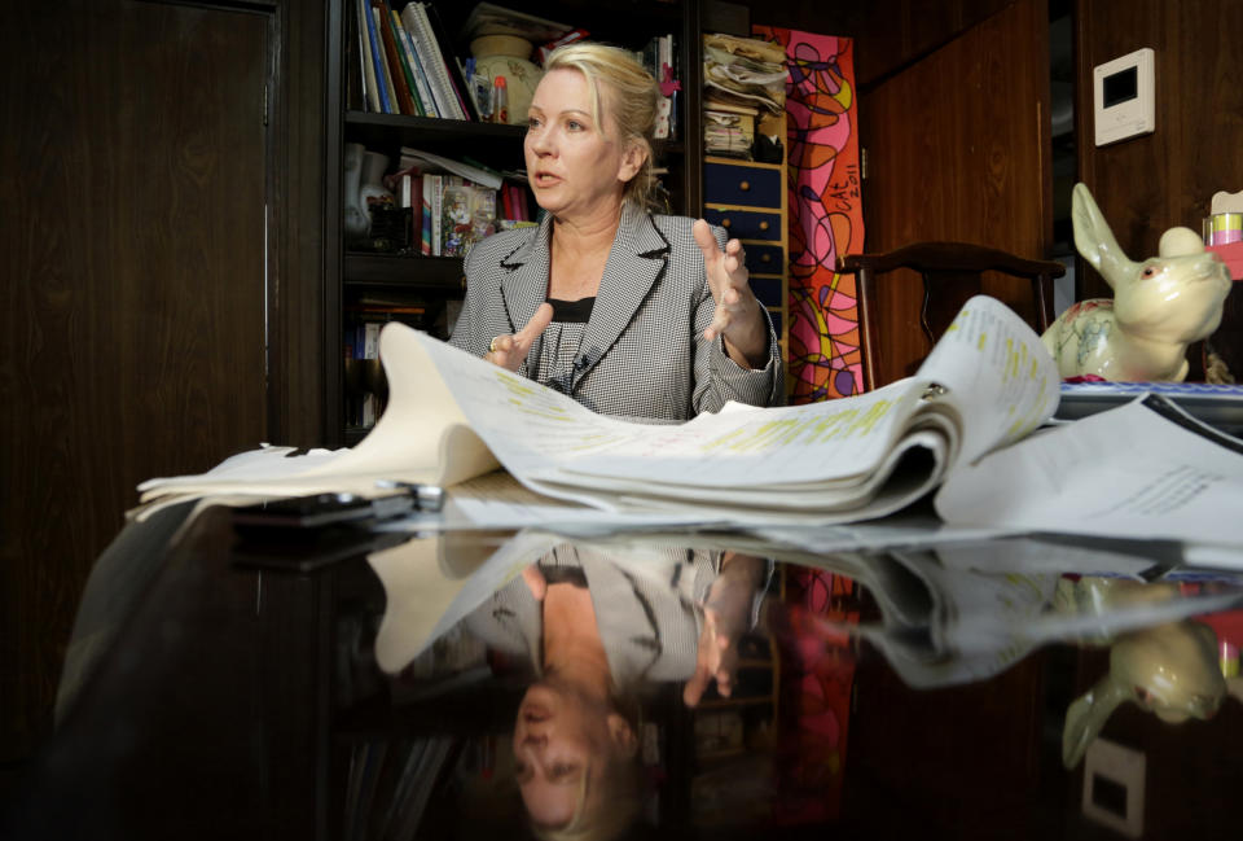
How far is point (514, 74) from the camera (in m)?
2.354
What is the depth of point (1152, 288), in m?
0.929
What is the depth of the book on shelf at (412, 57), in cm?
223.0
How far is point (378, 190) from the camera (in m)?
2.275
